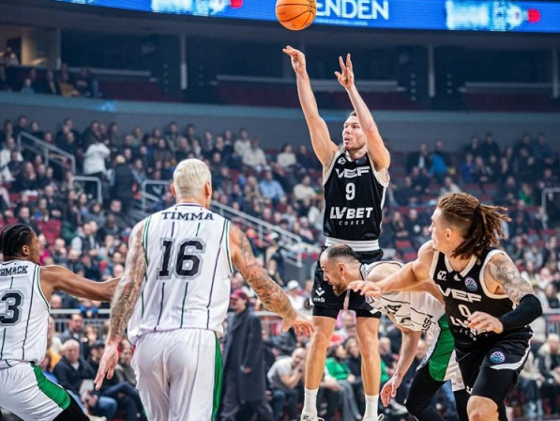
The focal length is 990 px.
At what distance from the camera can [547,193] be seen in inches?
1051

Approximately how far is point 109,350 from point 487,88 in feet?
85.4

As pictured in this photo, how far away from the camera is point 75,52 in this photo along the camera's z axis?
88.3 feet

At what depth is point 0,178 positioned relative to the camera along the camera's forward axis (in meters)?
19.6

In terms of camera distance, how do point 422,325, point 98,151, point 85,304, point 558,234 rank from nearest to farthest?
point 422,325 → point 85,304 → point 98,151 → point 558,234

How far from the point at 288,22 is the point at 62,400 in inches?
178

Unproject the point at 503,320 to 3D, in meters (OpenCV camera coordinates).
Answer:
(1.46, 0.72, 6.49)

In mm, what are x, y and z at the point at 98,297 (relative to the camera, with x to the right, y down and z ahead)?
(-1348, 646, 7419)

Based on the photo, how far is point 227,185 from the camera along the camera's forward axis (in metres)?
23.1

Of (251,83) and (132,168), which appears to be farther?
(251,83)

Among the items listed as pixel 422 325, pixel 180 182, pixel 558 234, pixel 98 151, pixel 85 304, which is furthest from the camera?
pixel 558 234

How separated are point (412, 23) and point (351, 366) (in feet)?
44.3

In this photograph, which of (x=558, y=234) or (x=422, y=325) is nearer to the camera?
(x=422, y=325)

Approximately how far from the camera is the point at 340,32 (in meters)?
26.9

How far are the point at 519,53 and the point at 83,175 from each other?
15505 millimetres

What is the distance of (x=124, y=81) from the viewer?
27.1m

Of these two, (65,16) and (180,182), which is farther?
(65,16)

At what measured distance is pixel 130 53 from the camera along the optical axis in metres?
27.5

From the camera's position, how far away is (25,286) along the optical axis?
24.7ft

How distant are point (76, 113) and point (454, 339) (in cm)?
1897

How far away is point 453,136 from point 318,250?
9194 millimetres

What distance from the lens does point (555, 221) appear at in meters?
26.7

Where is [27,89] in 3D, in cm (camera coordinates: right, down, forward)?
(-613, -293, 2423)
